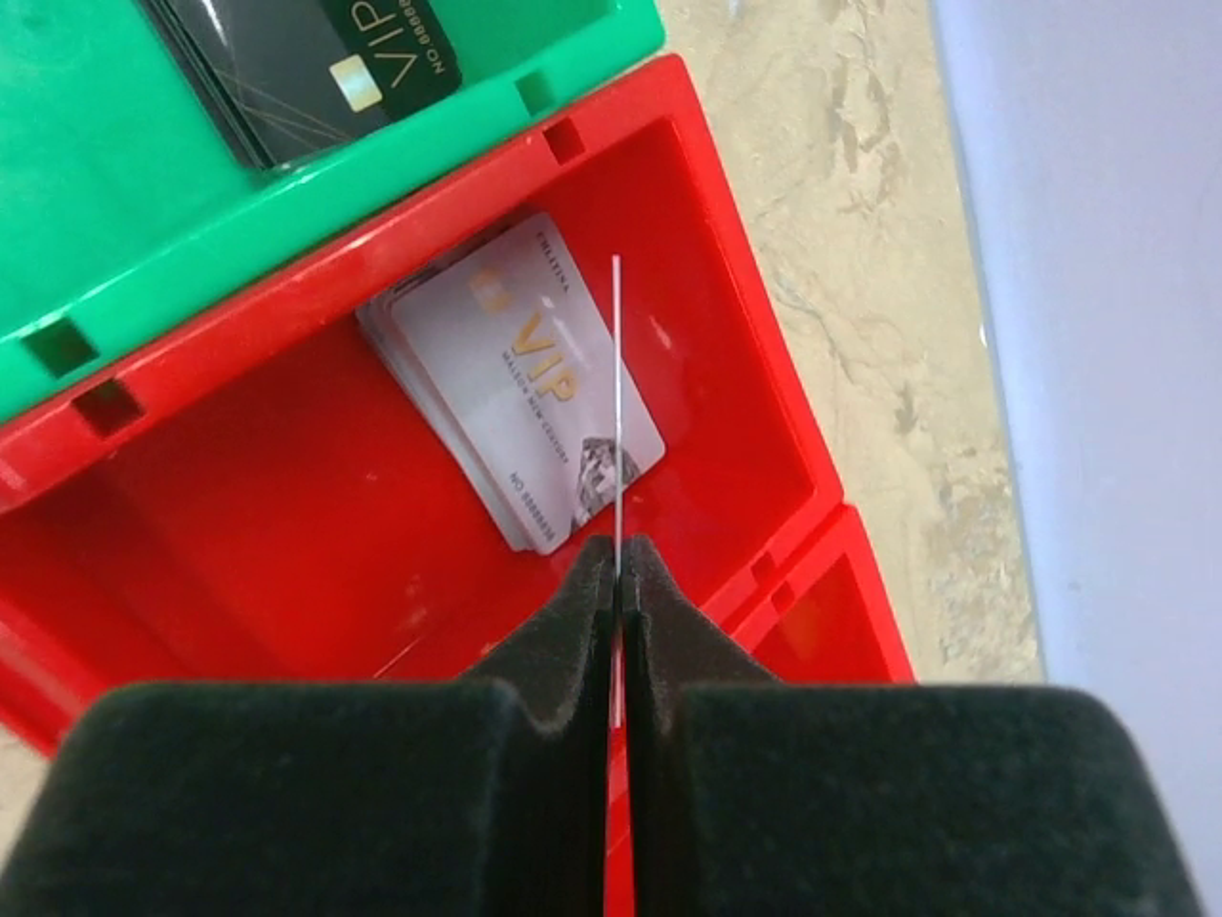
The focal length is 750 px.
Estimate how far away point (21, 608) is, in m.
0.132
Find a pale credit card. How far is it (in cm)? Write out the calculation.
Pixel: (506, 333)
Endpoints: (456, 262), (594, 513)
Span in the image = √((594 - 456)² + (513 - 262)²) = 286 px
Actual span ≈ 8.4 cm
Depth = focal length · actual span / span in the image = 750 · 8.4 / 286 = 22.0 cm
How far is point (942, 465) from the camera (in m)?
0.364
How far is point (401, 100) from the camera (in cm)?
18.6
